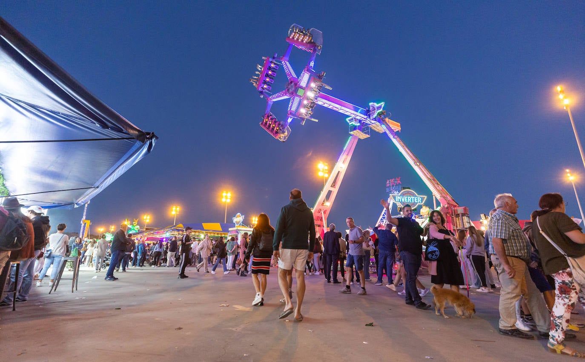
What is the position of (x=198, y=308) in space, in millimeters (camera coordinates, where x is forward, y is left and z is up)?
(4758, 1701, -2297)

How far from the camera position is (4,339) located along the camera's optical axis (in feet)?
9.71

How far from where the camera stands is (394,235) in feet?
27.7

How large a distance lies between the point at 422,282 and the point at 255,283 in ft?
23.6

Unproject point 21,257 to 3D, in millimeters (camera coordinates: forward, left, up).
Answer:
(4594, 4713, -1328)

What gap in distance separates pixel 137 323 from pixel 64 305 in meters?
2.55

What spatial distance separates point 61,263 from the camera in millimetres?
6871

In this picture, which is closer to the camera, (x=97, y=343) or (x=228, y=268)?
(x=97, y=343)

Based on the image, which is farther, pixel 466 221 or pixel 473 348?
pixel 466 221

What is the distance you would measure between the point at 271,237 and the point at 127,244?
7.47 meters

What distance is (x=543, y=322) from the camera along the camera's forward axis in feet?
11.4

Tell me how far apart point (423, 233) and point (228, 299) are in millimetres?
4598

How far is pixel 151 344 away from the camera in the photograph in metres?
2.80

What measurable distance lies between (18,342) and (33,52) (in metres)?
3.19

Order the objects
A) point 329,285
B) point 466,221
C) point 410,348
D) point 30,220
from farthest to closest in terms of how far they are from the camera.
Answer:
point 466,221 > point 329,285 > point 30,220 > point 410,348

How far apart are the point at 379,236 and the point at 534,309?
15.8ft

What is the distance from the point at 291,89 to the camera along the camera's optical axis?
97.4 ft

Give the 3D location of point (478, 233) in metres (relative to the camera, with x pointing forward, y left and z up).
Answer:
(7.98, -5.63, -1.57)

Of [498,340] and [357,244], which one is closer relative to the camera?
[498,340]

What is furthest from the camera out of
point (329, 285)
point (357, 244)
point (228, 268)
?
point (228, 268)

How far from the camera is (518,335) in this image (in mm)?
3355

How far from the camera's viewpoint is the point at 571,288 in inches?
115

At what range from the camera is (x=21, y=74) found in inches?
128
